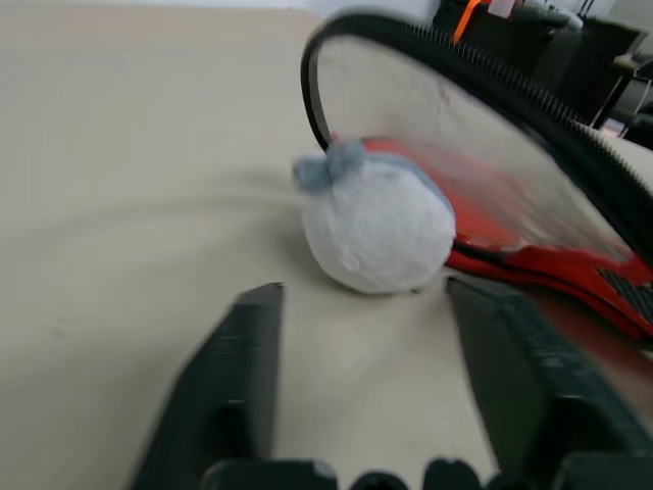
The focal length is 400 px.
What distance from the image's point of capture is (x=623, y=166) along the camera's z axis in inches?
4.42

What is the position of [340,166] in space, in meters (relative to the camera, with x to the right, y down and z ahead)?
(0.005, -0.036, 0.178)

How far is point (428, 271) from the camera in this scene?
190 millimetres

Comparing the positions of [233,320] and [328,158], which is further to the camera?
[328,158]

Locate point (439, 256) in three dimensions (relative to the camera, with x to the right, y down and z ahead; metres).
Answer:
(0.052, 0.004, 0.188)

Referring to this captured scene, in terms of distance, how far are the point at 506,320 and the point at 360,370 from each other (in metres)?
0.12

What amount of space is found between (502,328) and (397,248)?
10.7 centimetres

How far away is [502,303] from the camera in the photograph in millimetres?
79

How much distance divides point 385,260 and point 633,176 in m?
0.10

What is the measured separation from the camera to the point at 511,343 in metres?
0.07

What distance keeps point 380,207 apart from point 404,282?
0.04 metres

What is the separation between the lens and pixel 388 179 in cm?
17.7

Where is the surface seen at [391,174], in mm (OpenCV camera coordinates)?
(28, -32, 178)

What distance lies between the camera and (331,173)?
0.589 ft

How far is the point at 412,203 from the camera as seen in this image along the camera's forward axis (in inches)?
6.93

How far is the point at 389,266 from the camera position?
7.25 inches

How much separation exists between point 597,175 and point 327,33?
0.11 metres

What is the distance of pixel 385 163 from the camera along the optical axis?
7.09 inches
